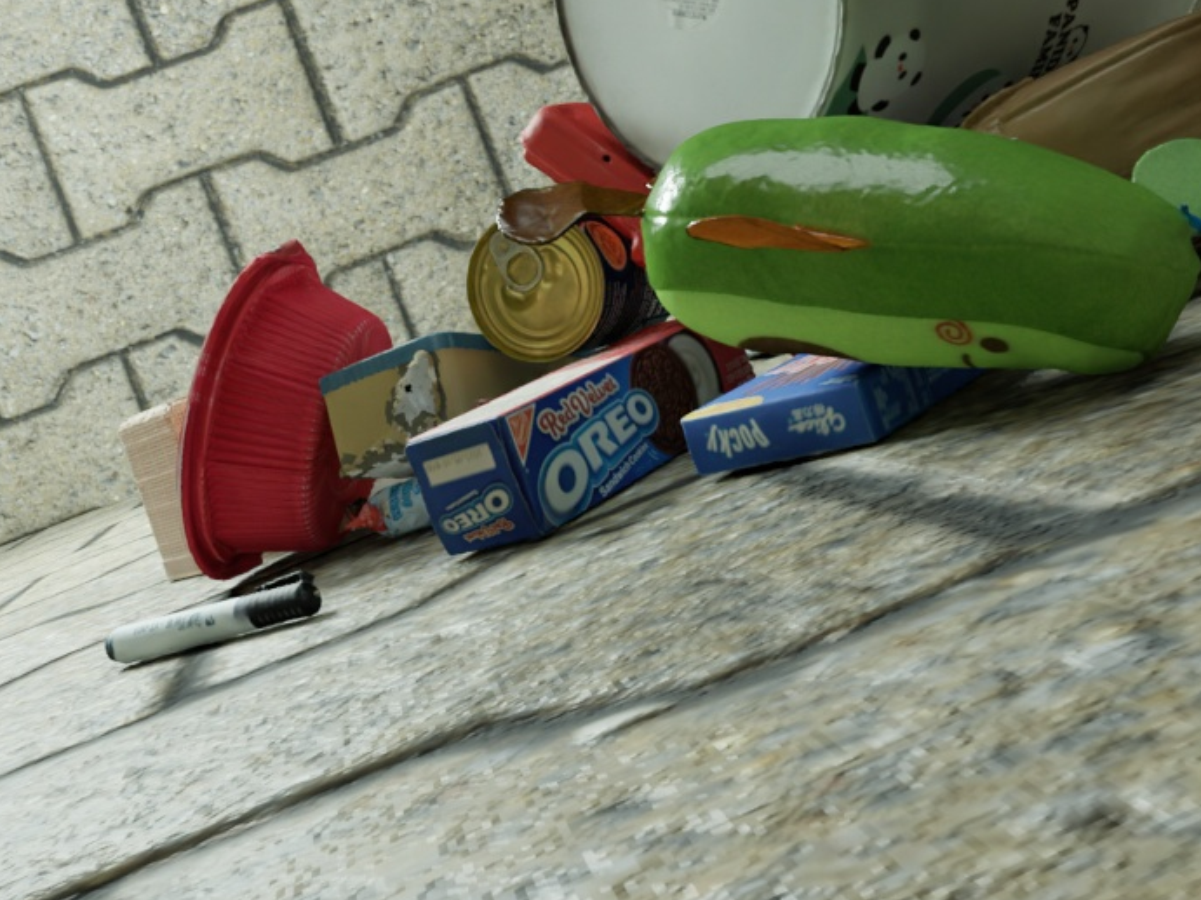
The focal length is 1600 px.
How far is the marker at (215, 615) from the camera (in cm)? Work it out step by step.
Edges: (106, 656), (318, 589)
Physical size across the view ~ 9.9 cm
Size in the image = sqrt((318 - 106)**2 + (656 - 589)**2) = 222 px
Distance from the camera = focal length * physical size / size in the image = 1600 * 9.9 / 222 = 71.4 cm
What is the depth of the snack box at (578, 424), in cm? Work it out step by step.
Edges: (427, 510), (748, 360)
Physical size across the view ~ 16.3 cm
Size in the image = sqrt((748 - 427)**2 + (510 - 360)**2) = 354 px
Distance from the camera = focal length * physical size / size in the image = 1600 * 16.3 / 354 = 73.7 cm
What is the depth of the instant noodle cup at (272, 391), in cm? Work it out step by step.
Edges: (298, 242), (212, 579)
Physical size across the view ~ 19.3 cm
Size in the image = sqrt((298 - 212)**2 + (579 - 242)**2) = 348 px
Distance from the camera = focal length * physical size / size in the image = 1600 * 19.3 / 348 = 88.7 cm
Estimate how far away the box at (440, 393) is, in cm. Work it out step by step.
Edges: (339, 456), (558, 365)
Physical size across the view ~ 12.7 cm
Size in the image = sqrt((558 - 339)**2 + (456 - 365)**2) = 237 px
Distance from the camera = focal length * physical size / size in the image = 1600 * 12.7 / 237 = 85.7 cm
